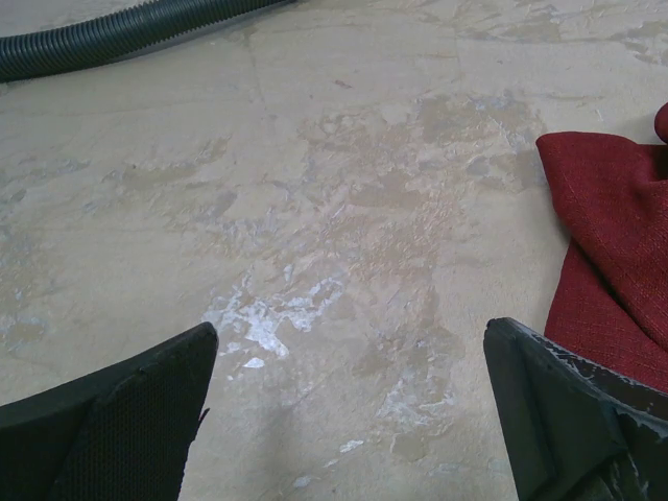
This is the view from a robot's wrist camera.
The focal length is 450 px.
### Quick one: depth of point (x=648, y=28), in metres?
around 0.288 metres

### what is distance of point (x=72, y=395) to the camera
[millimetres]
around 90 millimetres

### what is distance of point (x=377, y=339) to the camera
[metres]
around 0.196 metres

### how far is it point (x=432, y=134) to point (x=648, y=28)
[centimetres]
around 18.4 centimetres

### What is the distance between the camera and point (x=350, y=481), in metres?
around 0.168 metres

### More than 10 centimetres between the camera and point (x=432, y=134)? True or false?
true

